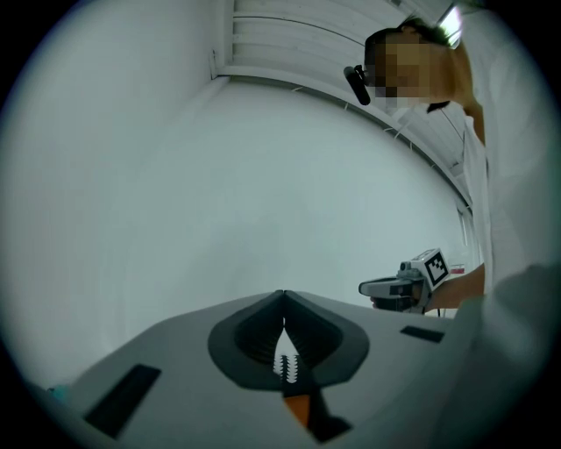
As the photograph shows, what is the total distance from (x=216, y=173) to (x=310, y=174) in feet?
1.744

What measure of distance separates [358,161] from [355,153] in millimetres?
78

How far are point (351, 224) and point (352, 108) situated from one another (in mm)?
1339

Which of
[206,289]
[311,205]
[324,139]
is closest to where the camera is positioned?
[206,289]

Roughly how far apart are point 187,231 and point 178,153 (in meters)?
0.494

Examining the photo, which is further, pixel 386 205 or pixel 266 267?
pixel 386 205

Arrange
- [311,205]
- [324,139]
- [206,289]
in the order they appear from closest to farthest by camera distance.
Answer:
[206,289] → [311,205] → [324,139]

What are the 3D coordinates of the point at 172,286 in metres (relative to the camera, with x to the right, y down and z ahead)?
(-0.503, 0.289, 0.475)

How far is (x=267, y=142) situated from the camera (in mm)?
751

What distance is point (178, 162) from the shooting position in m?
0.609

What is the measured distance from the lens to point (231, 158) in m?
0.682

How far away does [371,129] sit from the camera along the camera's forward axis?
1046mm

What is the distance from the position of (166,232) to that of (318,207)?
0.791m

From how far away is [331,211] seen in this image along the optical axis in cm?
71.7

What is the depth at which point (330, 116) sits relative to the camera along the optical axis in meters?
0.957

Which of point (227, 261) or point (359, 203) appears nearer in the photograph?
point (227, 261)

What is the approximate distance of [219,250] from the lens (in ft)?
1.849

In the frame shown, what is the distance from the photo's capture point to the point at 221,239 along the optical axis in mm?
576

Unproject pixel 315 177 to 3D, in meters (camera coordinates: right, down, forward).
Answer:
(0.201, -0.276, 0.749)

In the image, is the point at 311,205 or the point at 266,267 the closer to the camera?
the point at 266,267

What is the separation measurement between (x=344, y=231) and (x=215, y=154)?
2.830ft

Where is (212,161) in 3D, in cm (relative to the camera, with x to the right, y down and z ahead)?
(-38.5, -35.0, 65.4)

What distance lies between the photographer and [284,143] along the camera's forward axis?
0.771m
